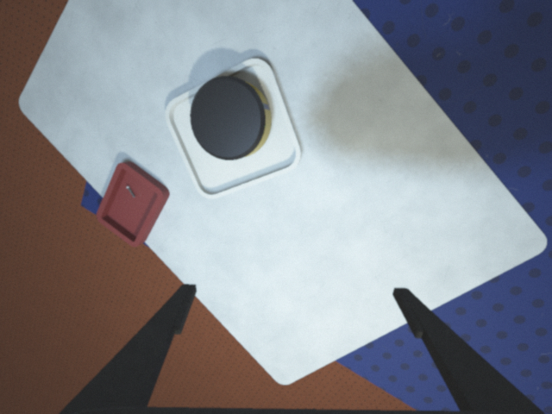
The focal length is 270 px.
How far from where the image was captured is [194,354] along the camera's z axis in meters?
1.424

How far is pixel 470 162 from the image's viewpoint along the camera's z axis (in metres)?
0.272

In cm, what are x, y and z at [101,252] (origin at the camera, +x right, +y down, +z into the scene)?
(-89.9, 23.3, 137.3)

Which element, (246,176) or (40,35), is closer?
(246,176)

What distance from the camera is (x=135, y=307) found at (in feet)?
4.678

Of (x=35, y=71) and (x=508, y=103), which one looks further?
(x=35, y=71)

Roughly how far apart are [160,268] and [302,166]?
1220mm

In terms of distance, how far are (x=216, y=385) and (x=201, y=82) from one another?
5.310 feet

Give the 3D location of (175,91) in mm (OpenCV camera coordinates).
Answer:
(-121, -138, 320)

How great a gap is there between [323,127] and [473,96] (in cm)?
14.5

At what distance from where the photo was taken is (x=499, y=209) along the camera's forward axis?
0.278 m

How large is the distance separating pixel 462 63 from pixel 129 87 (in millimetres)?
368

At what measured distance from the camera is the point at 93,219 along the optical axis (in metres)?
1.325

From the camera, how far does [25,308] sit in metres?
1.637

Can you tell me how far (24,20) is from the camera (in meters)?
1.114

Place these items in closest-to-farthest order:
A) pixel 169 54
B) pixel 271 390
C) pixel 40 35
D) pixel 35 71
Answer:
pixel 169 54 < pixel 35 71 < pixel 40 35 < pixel 271 390

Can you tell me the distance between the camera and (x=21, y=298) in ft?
5.313
